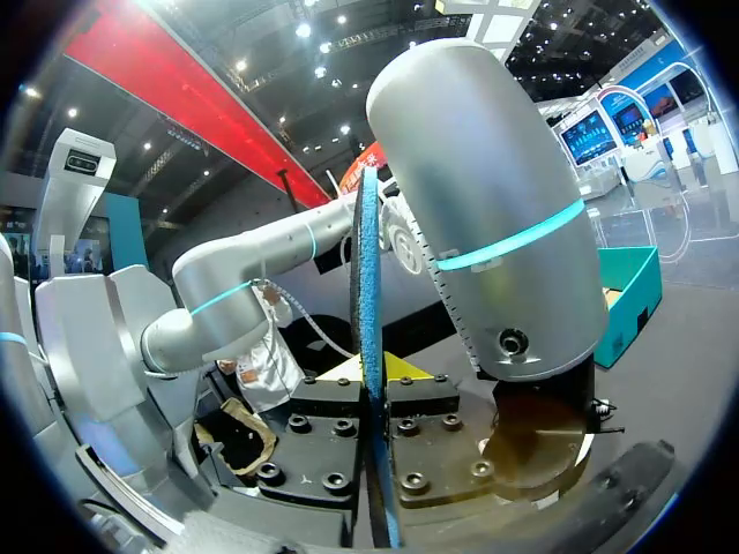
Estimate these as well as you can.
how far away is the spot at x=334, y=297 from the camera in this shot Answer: 8.6 ft
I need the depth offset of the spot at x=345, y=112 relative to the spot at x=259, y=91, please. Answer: 5.5 ft
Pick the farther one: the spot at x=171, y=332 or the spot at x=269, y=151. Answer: The spot at x=269, y=151
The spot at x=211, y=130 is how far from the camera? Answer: 12.5 ft
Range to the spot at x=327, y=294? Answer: 8.7 ft
